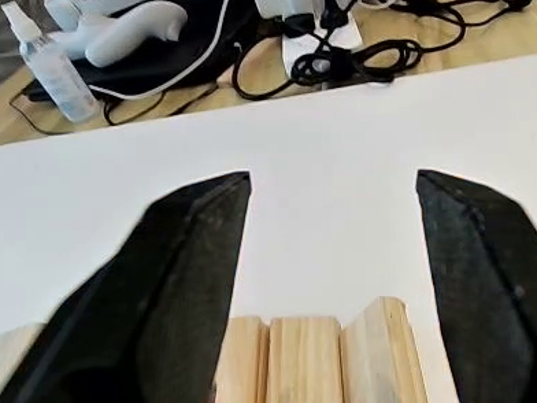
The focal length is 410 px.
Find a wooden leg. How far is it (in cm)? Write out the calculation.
Position in the image: (385, 398)
Edge pixels: (345, 386), (422, 378)
Apparent size = sqrt((422 - 345)**2 + (386 - 378)**2) = 77 px
True size ~ 3.5 cm
Distance from the camera = focal length * true size / apparent size = 410 * 3.5 / 77 = 18.6 cm
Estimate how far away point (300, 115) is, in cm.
39.2
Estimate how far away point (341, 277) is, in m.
0.256
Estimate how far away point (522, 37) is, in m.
0.426
